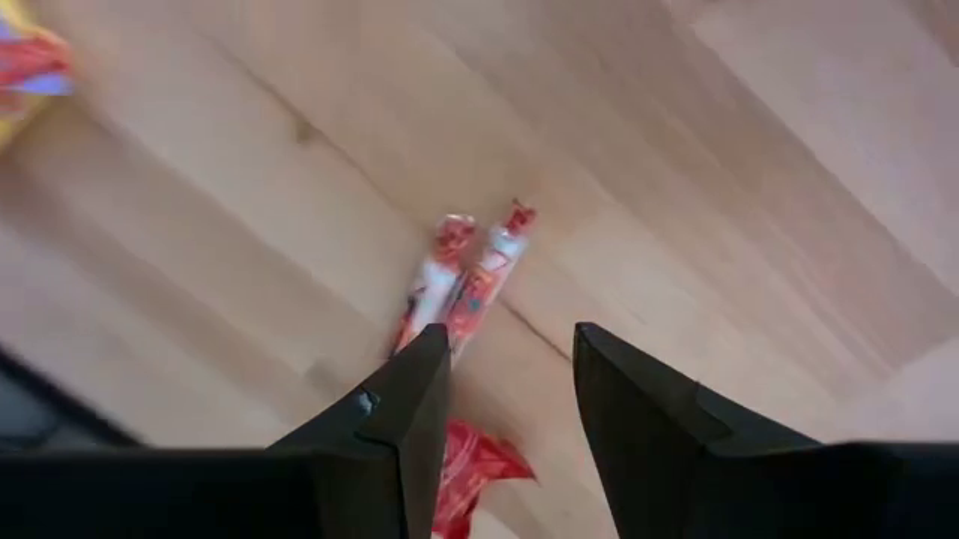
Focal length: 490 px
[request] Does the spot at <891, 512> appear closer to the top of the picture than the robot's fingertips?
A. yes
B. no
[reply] B
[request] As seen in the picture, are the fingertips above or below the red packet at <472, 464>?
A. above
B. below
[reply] A
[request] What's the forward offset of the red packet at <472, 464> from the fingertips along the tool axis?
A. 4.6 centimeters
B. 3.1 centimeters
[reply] A
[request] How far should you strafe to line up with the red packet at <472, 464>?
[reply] 1.2 centimeters to the left.
